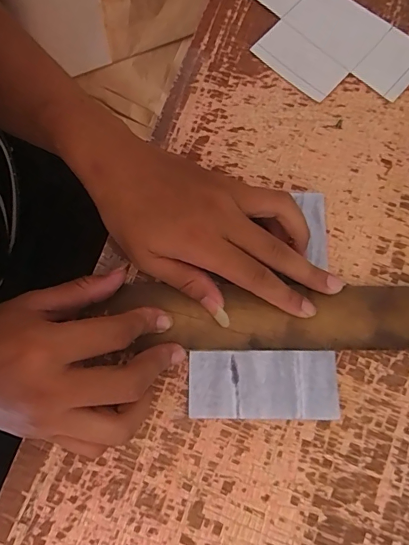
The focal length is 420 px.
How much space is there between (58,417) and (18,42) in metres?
0.299

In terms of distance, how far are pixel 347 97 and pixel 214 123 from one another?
0.388 feet

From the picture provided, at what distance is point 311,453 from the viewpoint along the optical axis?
305 mm

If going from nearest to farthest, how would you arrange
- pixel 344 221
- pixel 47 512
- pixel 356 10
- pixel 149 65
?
pixel 47 512
pixel 344 221
pixel 356 10
pixel 149 65

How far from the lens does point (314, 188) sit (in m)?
0.342

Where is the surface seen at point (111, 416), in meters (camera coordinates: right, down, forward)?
(-0.056, 0.086, 0.257)

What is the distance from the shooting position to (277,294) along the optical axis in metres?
0.295

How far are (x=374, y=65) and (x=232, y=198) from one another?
197 mm

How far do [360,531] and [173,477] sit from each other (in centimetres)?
13.1

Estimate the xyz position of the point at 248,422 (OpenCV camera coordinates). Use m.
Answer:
(0.031, 0.104, 0.305)

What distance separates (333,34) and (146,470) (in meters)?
0.387

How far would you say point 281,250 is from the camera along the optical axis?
296mm

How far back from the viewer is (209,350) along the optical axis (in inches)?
12.10

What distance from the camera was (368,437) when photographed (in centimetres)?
31.1

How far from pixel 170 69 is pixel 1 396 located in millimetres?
1103

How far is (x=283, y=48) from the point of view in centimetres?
36.1

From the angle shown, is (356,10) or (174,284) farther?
(356,10)

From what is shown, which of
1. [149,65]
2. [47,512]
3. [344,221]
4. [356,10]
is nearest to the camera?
[47,512]

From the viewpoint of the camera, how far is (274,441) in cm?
30.4

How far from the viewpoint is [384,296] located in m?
0.320

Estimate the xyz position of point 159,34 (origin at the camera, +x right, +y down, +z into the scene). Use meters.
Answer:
(-0.112, -0.590, 1.004)

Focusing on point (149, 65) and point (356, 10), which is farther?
point (149, 65)

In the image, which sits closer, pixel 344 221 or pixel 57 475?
pixel 57 475
